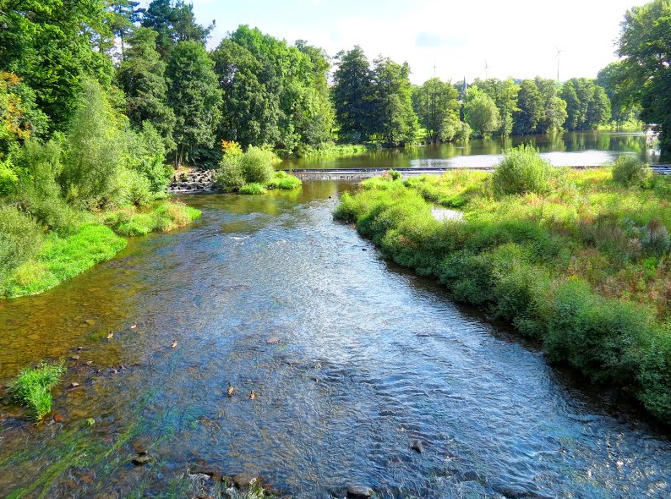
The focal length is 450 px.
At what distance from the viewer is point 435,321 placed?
16.6m

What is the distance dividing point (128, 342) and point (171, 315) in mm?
2384

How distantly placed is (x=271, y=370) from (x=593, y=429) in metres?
8.07

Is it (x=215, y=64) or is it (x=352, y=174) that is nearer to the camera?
(x=352, y=174)

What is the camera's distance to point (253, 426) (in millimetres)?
10637

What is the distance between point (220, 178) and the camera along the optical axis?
158 feet

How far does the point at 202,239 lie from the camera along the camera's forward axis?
92.3 ft

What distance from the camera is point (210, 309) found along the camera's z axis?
1737 cm

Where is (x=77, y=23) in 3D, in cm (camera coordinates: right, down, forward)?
(-1699, -1487, 2835)

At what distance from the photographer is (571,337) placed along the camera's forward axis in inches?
507

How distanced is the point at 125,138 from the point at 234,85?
36808mm

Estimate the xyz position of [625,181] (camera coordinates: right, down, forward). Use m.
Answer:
(19.60, -4.64, 32.25)

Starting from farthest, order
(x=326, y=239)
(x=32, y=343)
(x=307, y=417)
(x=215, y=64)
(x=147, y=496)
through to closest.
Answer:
(x=215, y=64), (x=326, y=239), (x=32, y=343), (x=307, y=417), (x=147, y=496)

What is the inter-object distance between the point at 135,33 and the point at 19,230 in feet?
143

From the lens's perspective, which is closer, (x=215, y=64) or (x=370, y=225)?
(x=370, y=225)

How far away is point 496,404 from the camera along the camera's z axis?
11.7 meters

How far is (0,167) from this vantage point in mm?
22086

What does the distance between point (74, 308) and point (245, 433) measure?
1084cm

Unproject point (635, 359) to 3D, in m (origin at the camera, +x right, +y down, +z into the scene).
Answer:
(7.06, 2.60, 11.28)

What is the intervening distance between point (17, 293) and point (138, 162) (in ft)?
72.7

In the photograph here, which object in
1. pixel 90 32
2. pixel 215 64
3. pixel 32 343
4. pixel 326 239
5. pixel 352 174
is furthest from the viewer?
pixel 215 64

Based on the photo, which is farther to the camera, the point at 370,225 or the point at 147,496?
the point at 370,225

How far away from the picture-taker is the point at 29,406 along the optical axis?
10916mm
